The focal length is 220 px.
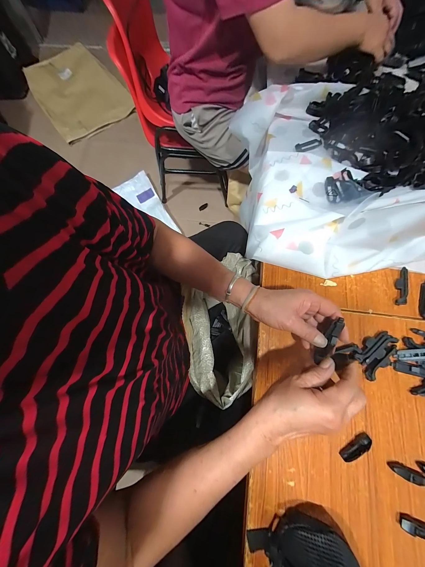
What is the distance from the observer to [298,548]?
27.6cm

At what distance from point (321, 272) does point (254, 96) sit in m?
0.474

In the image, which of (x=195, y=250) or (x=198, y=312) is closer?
(x=195, y=250)

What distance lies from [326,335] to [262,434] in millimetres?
155

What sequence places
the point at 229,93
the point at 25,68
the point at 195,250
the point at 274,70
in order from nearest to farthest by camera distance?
the point at 195,250
the point at 274,70
the point at 229,93
the point at 25,68

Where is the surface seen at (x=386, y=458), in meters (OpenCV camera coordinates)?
(0.271, 0.273, 0.336)

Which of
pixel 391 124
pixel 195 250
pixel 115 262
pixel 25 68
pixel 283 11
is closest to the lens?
pixel 115 262

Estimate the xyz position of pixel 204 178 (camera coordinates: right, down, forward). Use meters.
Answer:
(-0.043, -0.568, 1.173)

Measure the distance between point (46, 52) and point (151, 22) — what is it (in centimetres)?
123.4

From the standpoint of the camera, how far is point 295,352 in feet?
1.257

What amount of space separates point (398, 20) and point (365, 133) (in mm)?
346

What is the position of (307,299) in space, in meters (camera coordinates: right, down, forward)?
(0.137, 0.023, 0.310)

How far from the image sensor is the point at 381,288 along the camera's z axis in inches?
16.18

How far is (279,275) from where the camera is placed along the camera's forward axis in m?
0.428

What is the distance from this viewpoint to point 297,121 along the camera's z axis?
1.716 feet

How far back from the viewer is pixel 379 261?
1.326ft

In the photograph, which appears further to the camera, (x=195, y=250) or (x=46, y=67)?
(x=46, y=67)

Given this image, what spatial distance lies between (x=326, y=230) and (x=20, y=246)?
1.594 feet

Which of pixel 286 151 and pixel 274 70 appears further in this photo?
pixel 274 70

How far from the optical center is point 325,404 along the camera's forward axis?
0.769ft

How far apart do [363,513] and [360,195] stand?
0.533 meters

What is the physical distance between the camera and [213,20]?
478 mm

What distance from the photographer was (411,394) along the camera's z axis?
1.170 ft
